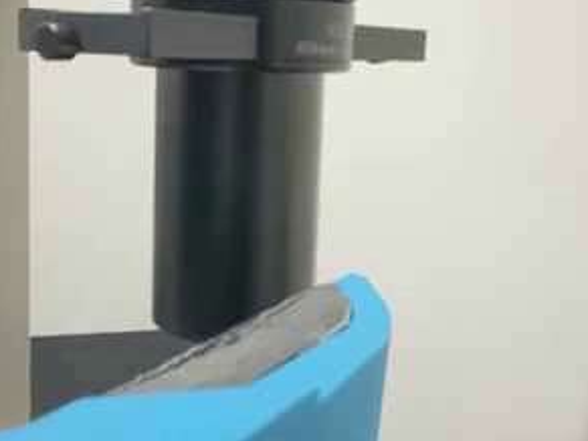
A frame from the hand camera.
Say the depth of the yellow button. This image doesn't seem to have a yellow button in it.
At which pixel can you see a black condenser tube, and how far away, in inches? <239, 189>, 9 inches
